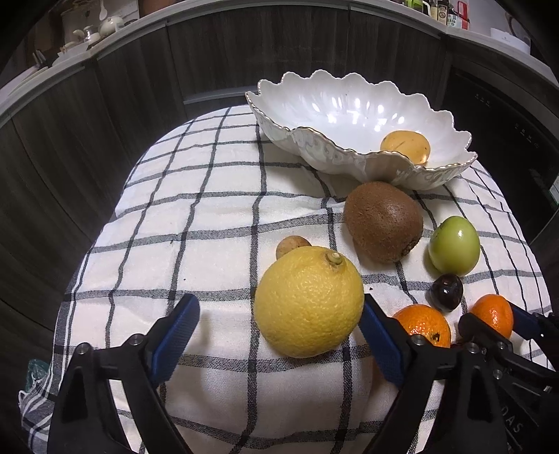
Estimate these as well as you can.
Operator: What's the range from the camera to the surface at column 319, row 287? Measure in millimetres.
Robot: The surface at column 319, row 287 is at a depth of 80 mm.
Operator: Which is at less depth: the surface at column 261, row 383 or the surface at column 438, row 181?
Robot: Measured from the camera, the closer of the surface at column 261, row 383 and the surface at column 438, row 181 is the surface at column 261, row 383.
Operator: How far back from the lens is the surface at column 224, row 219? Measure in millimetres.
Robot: From the lens, the surface at column 224, row 219 is about 181 mm away.
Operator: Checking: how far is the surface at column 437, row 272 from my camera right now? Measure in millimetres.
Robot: The camera sees the surface at column 437, row 272 at a depth of 143 mm.
